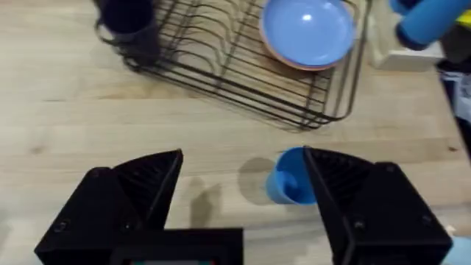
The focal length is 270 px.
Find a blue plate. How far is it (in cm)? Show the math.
Pixel: (307, 29)
Edge pixels: (262, 33), (354, 33)
Apparent span = 354 - 262 = 92 px
Physical span ≈ 17.7 cm
Distance = focal length * physical span / apparent span = 270 * 17.7 / 92 = 51.9 cm
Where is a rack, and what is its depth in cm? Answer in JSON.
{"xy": [215, 59], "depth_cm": 50.7}
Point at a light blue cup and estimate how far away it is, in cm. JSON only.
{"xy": [290, 179], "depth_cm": 43.3}
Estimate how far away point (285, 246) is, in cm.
40.9
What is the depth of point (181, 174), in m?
0.426
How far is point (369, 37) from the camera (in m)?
0.570
